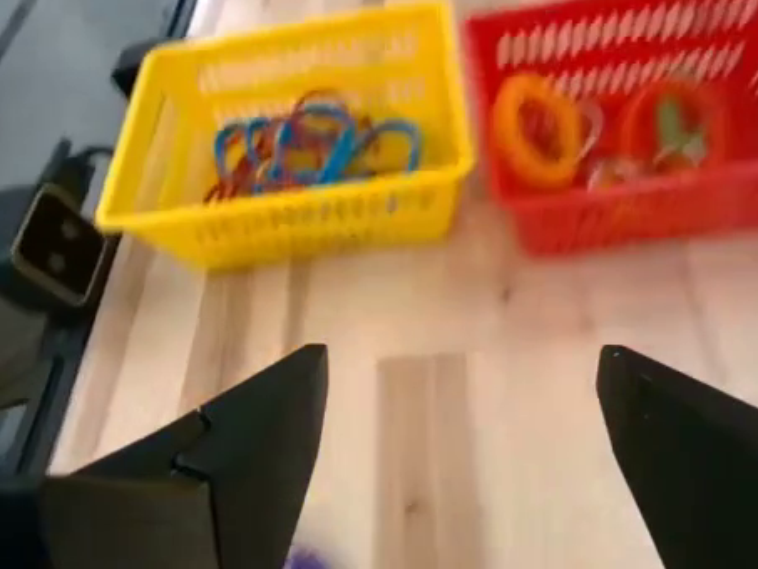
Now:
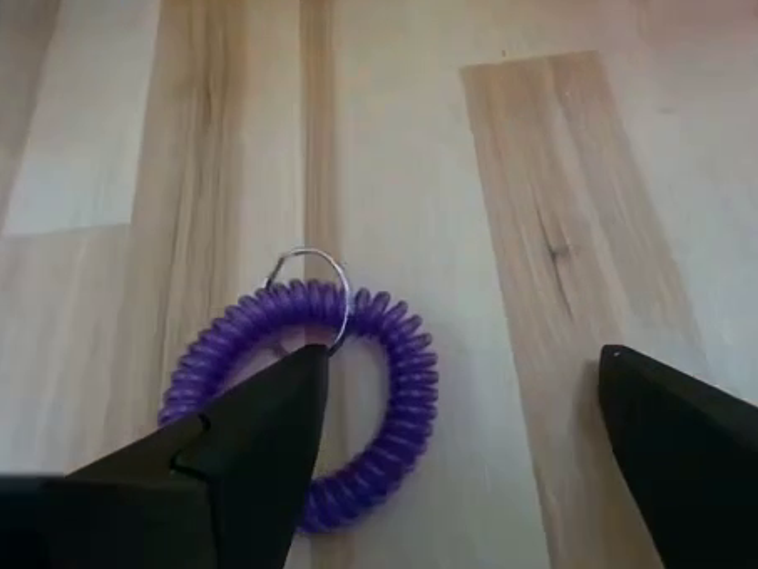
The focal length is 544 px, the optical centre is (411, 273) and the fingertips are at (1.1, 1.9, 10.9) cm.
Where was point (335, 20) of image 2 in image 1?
[308, 309]
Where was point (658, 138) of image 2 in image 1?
[492, 427]
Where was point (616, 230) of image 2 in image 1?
[450, 493]
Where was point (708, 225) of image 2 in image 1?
[509, 498]
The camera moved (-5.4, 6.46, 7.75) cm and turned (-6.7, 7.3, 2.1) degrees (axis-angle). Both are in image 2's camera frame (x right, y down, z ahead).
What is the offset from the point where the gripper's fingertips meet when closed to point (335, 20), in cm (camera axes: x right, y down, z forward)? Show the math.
Same point in image 1: (308, 309)
Lens distortion: small
With the camera's turn undone = (308, 309) rotated by (6.7, -7.3, -2.1) degrees = (234, 251)
Shift in y = 251 - 20 = 231 px
Pixels from centre = 251 - 273 = -22 px
Depth = (focal length × move down - pixels from centre × move ahead) / shift = (544 × 6.46 - (-22) × 7.75) / 231 = (3514.24 - (-170.5)) / 231 = 3684.74 / 231 = 16.0 cm
Right of the camera = (x - centre x) × depth / focal length = (335 - 411) × 16.0 / 544 = -2.2 cm
Down from the camera = (y - centre y) × depth / focal length = (20 - 273) × 16.0 / 544 = -7.4 cm
From the fingertips = (right, down, depth) - fingertips = (-2.2, -7.4, 16.0) - (1.1, 1.9, 10.9) = (-3.3, -9.3, 5.1) cm
Between the fingers? no
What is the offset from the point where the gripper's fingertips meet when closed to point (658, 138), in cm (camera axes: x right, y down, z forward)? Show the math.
Same point in image 1: (492, 427)
Lens distortion: small
With the camera's turn undone = (492, 427) rotated by (6.7, -7.3, -2.1) degrees = (425, 357)
Shift in x = 425 - 658 = -233 px
Pixels from centre = 425 - 411 = 14 px
Depth = (focal length × move right - pixels from centre × move ahead) / shift = (544 × (-5.4) - 14 × 7.75) / (-233) = (-2937.6 - 108.5) / (-233) = -3046.1 / (-233) = 13.1 cm
Right of the camera = (x - centre x) × depth / focal length = (658 - 411) × 13.1 / 544 = 5.9 cm
Down from the camera = (y - centre y) × depth / focal length = (138 - 273) × 13.1 / 544 = -3.3 cm
From the fingertips = (right, down, depth) - fingertips = (5.9, -3.3, 13.1) - (1.1, 1.9, 10.9) = (4.8, -5.2, 2.2) cm
Between the fingers? no
